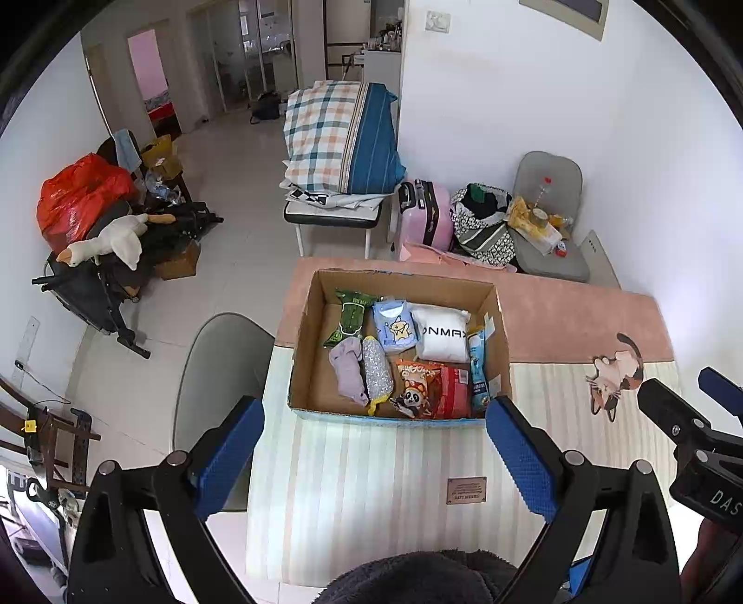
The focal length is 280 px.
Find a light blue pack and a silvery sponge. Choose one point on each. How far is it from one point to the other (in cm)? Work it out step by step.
Light blue pack: at (393, 326), depth ≈ 53.5 cm
Silvery sponge: at (378, 370), depth ≈ 47.6 cm
Gap in the image plane ≈ 7.8 cm
Depth gap = 53.5 - 47.6 = 5.9 cm
Distance = sqrt(gap in the image plane^2 + depth gap^2) = sqrt(7.8^2 + 5.9^2) = 9.8 cm
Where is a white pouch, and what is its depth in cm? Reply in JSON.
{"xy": [441, 334], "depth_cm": 49.2}
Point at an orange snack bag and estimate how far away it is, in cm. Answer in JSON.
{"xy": [416, 388], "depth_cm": 46.3}
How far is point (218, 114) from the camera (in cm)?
313.7
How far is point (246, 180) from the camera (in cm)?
206.1
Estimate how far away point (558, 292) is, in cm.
63.4
